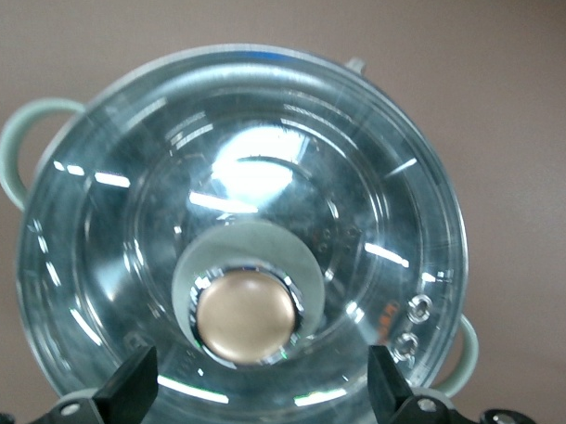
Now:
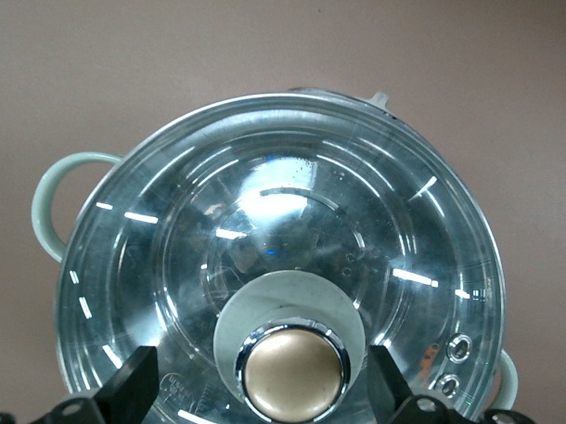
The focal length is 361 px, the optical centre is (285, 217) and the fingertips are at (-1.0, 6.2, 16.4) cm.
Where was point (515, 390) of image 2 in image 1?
[475, 356]
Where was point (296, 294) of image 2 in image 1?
[257, 244]
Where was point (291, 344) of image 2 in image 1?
[245, 287]
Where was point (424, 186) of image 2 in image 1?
[402, 163]
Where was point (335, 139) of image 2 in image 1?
[313, 106]
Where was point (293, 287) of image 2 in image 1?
[255, 236]
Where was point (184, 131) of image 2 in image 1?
[152, 80]
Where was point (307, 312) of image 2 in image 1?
[267, 258]
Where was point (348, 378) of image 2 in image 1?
[302, 323]
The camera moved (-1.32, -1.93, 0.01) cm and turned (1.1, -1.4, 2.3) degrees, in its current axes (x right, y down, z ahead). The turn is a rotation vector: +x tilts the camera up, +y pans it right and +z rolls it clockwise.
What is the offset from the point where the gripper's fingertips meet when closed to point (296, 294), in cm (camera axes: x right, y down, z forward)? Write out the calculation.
Same point in image 1: (257, 244)
Lens distortion: small
With the camera's turn undone = (257, 244) rotated by (-1.1, 1.4, -2.3) degrees = (267, 252)
Disparity in y = 252 - 294 = -42 px
Pixels from centre = 252 - 217 = 35 px
Depth = (focal length * move down - pixels from centre * move ahead) / disparity = (361 * (-1.93) - 35 * 0.01) / (-42) = (-696.73 - 0.35) / (-42) = -697.08 / (-42) = 16.6 cm
Right of the camera = (x - centre x) * depth / focal length = (296 - 285) * 16.6 / 361 = 0.5 cm
Down from the camera = (y - centre y) * depth / focal length = (294 - 217) * 16.6 / 361 = 3.5 cm
Offset = (right, down, depth) - fingertips = (0.5, 3.5, 16.6) - (-1.0, 6.2, 16.4) = (1.5, -2.7, 0.2) cm
Is that point where the fingertips would close? no
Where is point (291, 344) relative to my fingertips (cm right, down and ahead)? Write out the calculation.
Same point in image 1: (245, 287)
Lens distortion: small
With the camera's turn undone = (245, 287) rotated by (-1.1, 1.4, -2.3) degrees = (257, 295)
Disparity in y = 295 - 344 = -49 px
Pixels from centre = 295 - 217 = 78 px
Depth = (focal length * move down - pixels from centre * move ahead) / disparity = (361 * (-1.93) - 78 * 0.01) / (-49) = (-696.73 - 0.78) / (-49) = -697.51 / (-49) = 14.2 cm
Right of the camera = (x - centre x) * depth / focal length = (291 - 285) * 14.2 / 361 = 0.2 cm
Down from the camera = (y - centre y) * depth / focal length = (344 - 217) * 14.2 / 361 = 5.0 cm
Offset = (right, down, depth) - fingertips = (0.2, 5.0, 14.2) - (-1.0, 6.2, 16.4) = (1.2, -1.2, -2.2) cm
Is that point where the fingertips would close? maybe
